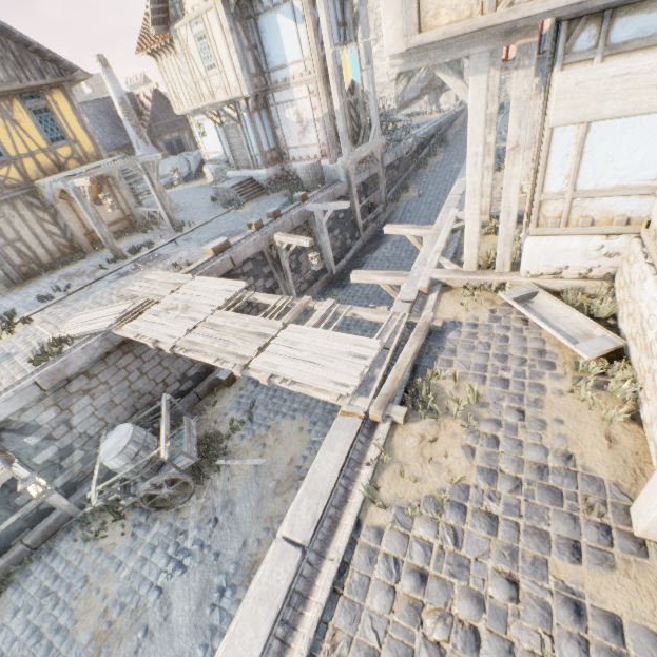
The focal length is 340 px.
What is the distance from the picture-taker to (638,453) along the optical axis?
373 centimetres

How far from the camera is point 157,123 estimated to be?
25.8 meters

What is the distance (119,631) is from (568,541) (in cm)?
776

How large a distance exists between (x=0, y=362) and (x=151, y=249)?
20.6 ft

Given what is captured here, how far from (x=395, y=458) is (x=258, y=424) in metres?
5.99

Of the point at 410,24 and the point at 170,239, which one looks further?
the point at 170,239

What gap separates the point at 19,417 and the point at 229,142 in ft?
48.8

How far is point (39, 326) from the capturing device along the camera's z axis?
32.2ft

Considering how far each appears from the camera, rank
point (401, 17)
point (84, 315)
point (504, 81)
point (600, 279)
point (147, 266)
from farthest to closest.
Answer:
point (504, 81), point (147, 266), point (84, 315), point (600, 279), point (401, 17)

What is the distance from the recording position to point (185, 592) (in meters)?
6.54

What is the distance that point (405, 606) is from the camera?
10.2 feet

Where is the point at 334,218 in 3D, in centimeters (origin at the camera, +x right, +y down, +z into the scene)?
(28, -490, 1510)

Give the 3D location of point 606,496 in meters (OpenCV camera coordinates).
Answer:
(2.86, 1.72, 3.47)

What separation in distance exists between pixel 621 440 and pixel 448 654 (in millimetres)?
2959

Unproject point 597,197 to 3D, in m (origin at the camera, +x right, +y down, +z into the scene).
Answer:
(4.19, -2.03, 5.28)

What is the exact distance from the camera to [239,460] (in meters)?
8.61

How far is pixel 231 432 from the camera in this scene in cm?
943

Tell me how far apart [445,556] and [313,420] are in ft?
19.8

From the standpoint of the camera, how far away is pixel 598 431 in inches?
158

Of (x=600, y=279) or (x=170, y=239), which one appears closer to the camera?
(x=600, y=279)

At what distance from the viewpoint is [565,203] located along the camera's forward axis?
5456 millimetres

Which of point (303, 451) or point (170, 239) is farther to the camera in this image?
point (170, 239)

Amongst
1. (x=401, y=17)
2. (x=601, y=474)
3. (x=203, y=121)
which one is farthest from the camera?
(x=203, y=121)
